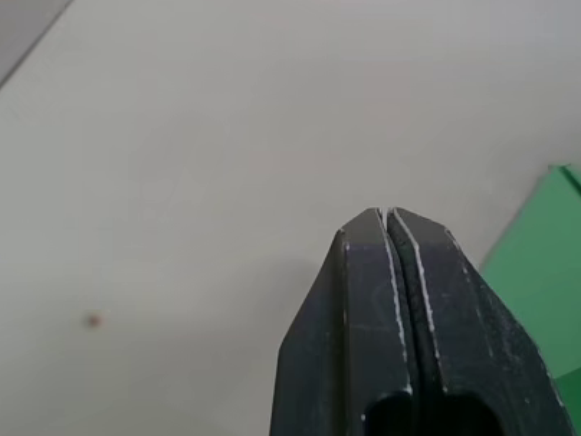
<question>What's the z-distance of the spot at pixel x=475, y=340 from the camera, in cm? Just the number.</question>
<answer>6.1</answer>
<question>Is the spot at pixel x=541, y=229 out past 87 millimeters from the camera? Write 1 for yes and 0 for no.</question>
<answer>1</answer>
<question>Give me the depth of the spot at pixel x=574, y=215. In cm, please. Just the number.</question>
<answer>13.1</answer>
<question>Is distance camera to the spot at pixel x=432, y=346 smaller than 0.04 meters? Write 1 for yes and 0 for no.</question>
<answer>0</answer>
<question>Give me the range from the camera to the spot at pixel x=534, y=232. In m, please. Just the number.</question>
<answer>0.131</answer>
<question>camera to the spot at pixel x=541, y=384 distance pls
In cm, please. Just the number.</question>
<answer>6.0</answer>
